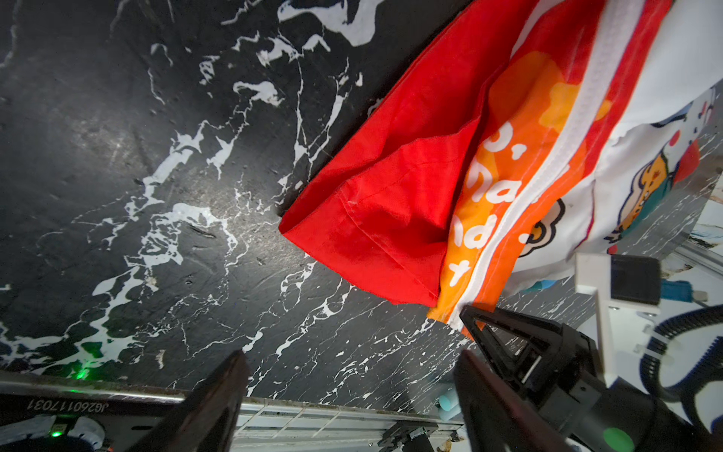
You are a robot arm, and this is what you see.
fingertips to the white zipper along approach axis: 7.5 cm
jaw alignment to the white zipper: right by 11.5 cm, up by 7.2 cm
